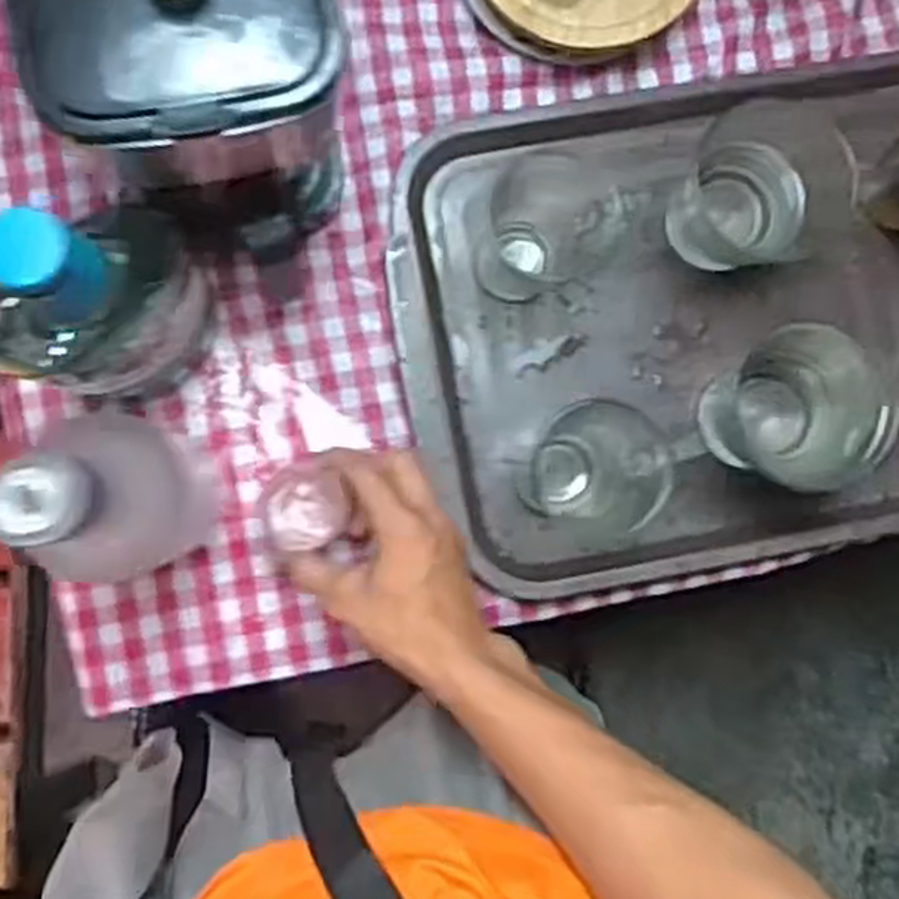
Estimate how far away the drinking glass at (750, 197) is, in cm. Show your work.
Edge pixels: (668, 200), (856, 200)
Physical size: about 11.6 cm
Size in the image = 856 - 668 = 188 px
Focal length: about 1070 px
Depth = focal length * physical size / size in the image = 1070 * 11.6 / 188 = 66.0 cm
